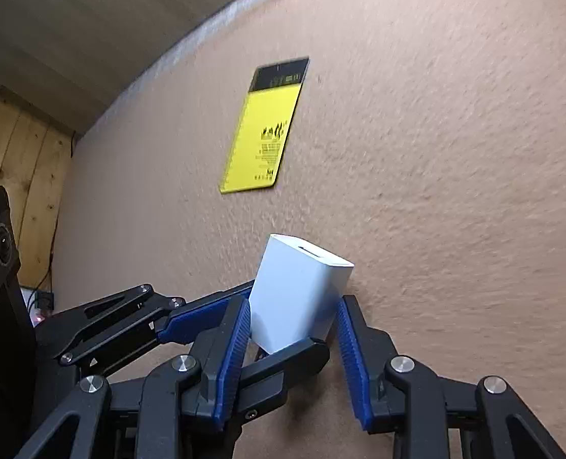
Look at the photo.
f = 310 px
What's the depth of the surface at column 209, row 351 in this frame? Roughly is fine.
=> It's about 8 centimeters away.
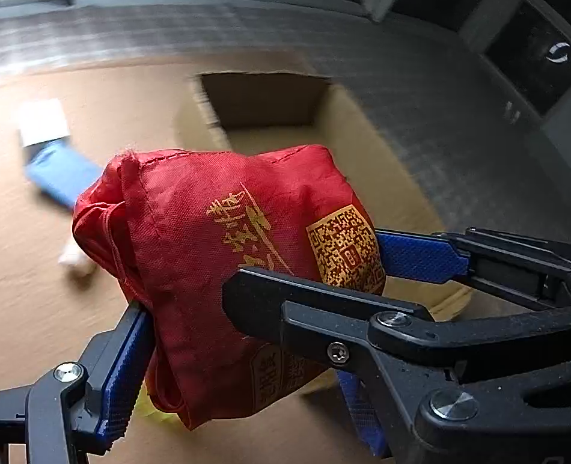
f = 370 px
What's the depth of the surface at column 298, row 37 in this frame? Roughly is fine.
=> It's about 59 centimeters away.
